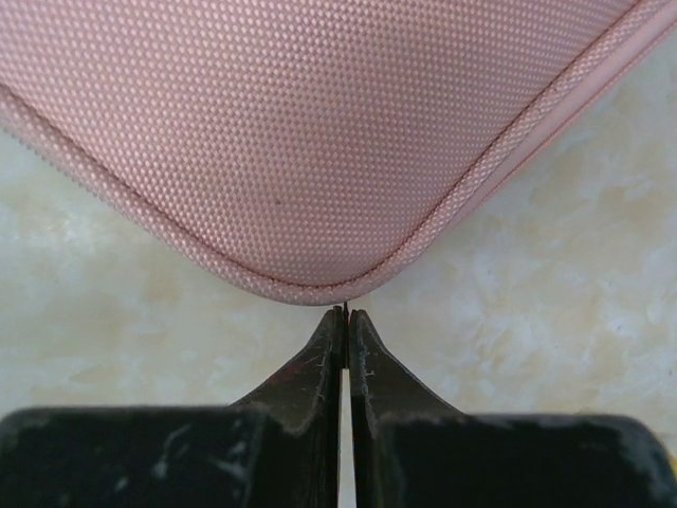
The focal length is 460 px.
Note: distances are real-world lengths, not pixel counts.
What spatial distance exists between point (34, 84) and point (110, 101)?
0.016 m

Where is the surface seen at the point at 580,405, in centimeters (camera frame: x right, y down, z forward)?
(14.3, 9.0, 26.1)

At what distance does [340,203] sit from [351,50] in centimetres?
3.7

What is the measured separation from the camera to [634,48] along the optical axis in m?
0.121

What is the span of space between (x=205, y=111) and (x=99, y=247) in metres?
0.116

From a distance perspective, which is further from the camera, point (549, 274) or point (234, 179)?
point (549, 274)

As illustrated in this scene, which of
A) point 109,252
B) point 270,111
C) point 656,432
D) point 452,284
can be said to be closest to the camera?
point 270,111

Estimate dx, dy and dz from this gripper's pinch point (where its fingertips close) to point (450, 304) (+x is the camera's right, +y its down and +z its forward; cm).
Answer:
(5.3, 0.4, 7.9)

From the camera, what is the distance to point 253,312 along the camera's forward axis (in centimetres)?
21.5

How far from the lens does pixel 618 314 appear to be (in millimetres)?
244

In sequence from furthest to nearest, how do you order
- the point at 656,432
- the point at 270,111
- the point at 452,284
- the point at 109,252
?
the point at 656,432
the point at 452,284
the point at 109,252
the point at 270,111

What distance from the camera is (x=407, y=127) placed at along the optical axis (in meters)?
0.115

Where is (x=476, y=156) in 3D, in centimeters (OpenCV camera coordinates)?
(3.8, -2.7, 12.3)

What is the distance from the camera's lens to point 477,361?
0.791 feet

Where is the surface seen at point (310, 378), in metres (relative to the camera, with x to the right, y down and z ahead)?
(-0.005, 0.024, 0.090)

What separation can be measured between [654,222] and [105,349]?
0.277 meters

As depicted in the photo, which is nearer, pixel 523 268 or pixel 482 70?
pixel 482 70

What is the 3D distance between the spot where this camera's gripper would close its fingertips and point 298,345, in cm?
8.1

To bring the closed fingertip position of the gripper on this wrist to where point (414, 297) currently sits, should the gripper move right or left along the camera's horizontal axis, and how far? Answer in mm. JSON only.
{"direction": "right", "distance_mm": 34}

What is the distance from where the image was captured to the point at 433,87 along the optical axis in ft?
0.368

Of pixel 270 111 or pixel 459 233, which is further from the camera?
pixel 459 233

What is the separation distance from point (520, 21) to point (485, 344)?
16.9 cm

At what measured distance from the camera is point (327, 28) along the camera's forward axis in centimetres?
10.4

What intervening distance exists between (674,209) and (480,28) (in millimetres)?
187

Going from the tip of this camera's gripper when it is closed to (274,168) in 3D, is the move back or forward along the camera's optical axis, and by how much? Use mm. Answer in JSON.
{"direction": "back", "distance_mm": 36}

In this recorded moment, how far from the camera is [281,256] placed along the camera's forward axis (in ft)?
0.399

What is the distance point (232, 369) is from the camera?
222mm
